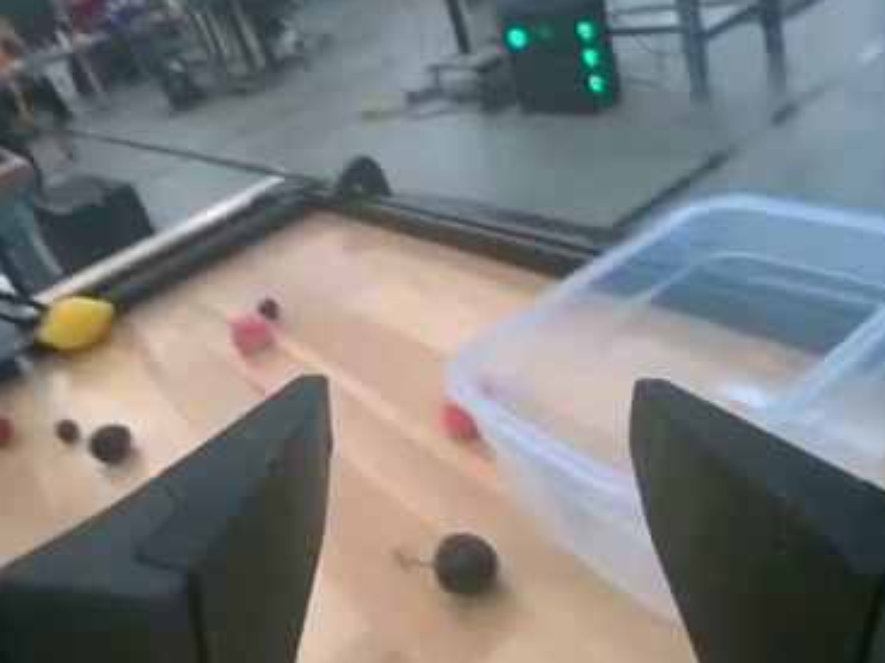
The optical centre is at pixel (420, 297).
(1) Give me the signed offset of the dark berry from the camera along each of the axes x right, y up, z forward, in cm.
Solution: (2.0, -10.7, 30.8)
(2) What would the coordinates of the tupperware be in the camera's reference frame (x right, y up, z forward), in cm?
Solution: (15.5, -3.6, 38.1)
